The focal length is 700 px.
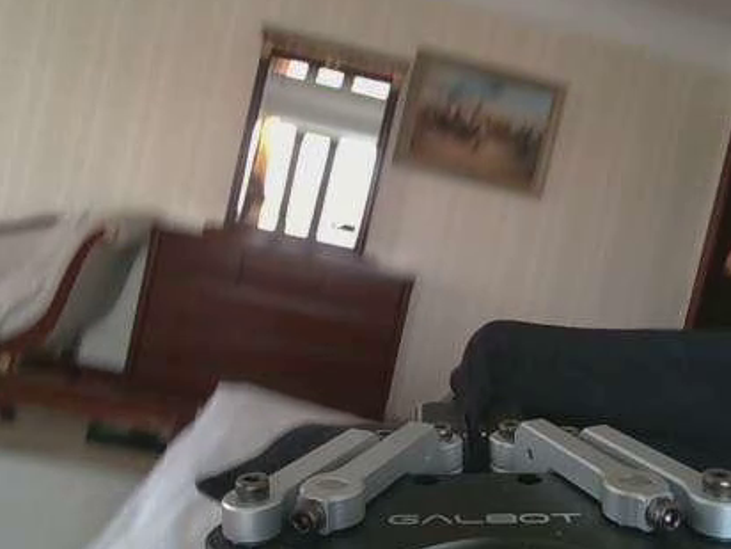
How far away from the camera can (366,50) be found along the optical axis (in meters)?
3.449

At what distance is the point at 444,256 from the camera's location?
3601 millimetres

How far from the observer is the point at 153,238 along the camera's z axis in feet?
10.079

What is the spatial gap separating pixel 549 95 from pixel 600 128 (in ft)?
1.084

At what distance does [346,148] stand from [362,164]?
111 millimetres

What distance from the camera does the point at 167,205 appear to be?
3520 millimetres

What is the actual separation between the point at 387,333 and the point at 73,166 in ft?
5.684

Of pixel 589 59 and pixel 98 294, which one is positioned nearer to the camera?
pixel 98 294

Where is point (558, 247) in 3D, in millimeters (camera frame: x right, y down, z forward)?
(1015, -141, 3621)

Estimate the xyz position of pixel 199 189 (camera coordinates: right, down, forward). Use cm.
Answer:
(-81.4, -42.3, 351.8)

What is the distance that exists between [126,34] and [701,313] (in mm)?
3206

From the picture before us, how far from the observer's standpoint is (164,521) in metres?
1.063

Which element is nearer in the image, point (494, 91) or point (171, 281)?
point (171, 281)

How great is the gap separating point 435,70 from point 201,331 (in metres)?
1.705

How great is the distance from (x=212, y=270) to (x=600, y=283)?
1.995 m

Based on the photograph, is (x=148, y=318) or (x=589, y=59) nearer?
(x=148, y=318)

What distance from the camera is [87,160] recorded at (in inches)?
137.11

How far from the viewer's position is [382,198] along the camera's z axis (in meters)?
3.555

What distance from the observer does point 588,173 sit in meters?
3.589

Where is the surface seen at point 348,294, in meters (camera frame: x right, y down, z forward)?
(-0.072, 0.085, 3.129)

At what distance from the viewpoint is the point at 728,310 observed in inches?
137.49
